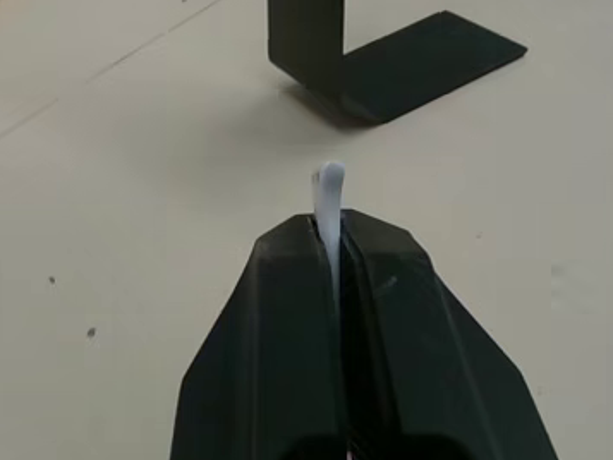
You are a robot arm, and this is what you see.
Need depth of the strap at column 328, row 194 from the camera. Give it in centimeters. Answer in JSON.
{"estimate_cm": 9.1}
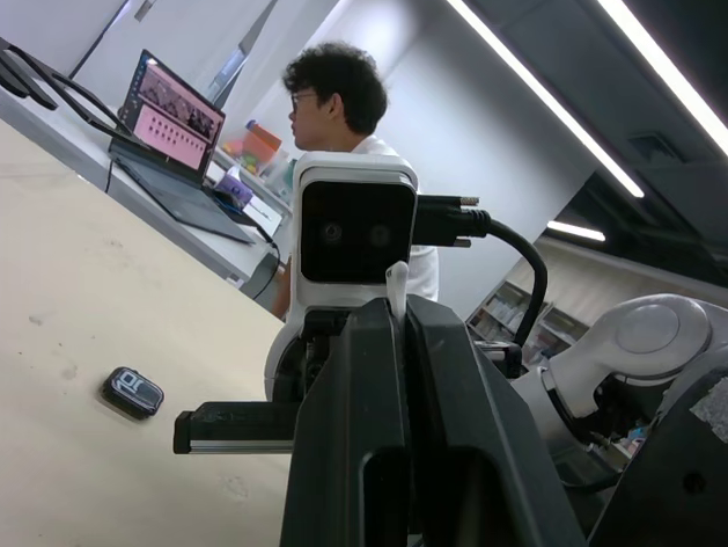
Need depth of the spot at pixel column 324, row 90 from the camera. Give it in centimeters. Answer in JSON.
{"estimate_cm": 99.8}
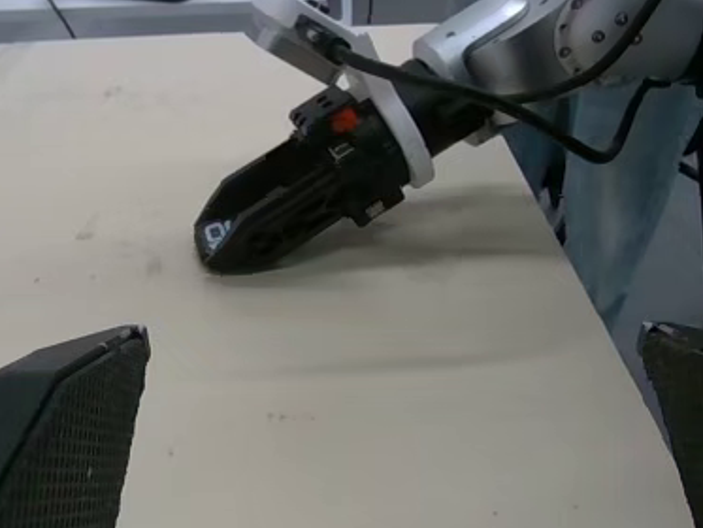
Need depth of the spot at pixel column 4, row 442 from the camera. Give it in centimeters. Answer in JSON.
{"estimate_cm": 6.5}
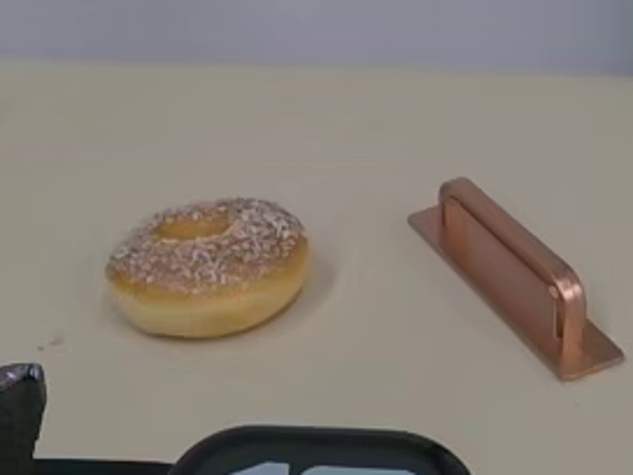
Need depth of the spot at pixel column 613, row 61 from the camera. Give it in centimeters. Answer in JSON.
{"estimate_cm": 77.5}
